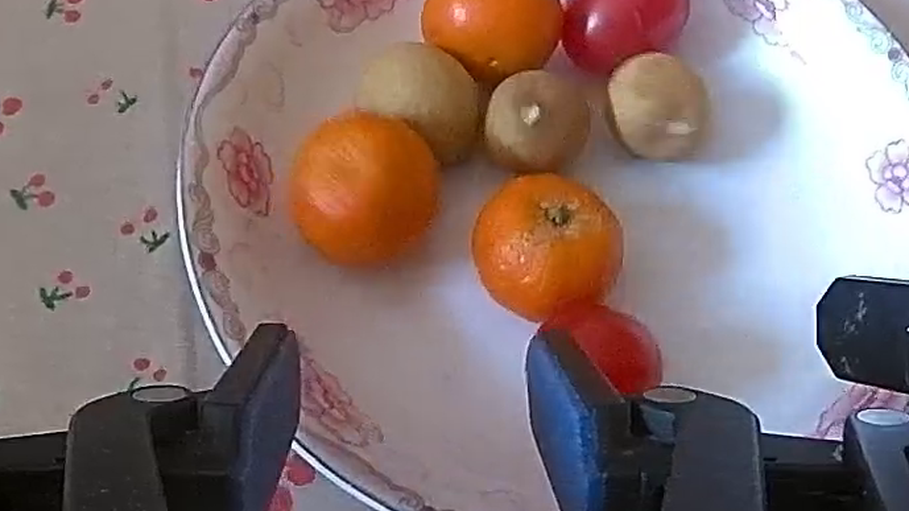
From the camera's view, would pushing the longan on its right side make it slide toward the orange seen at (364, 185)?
yes
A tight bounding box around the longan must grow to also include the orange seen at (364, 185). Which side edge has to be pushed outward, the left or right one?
left
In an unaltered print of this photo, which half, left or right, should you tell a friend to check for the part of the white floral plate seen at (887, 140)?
right
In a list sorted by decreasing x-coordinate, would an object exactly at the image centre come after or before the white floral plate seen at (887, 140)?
after
